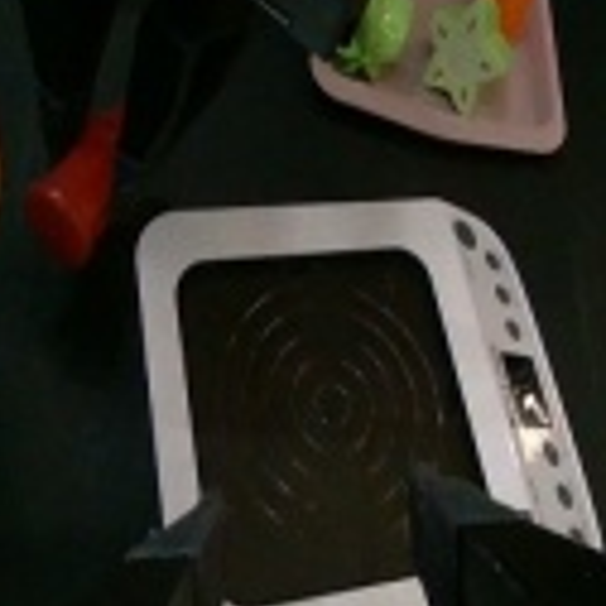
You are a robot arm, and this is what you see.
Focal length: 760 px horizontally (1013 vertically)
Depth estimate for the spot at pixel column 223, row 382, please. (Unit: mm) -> 318 millimeters
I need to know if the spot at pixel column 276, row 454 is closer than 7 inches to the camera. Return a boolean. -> False
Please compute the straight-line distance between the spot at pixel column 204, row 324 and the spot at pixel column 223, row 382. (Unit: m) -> 0.022 meters
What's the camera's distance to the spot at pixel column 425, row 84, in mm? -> 462 millimeters
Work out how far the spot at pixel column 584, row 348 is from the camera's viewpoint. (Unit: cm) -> 40.3 centimeters
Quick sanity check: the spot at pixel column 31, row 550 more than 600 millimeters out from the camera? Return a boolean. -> False
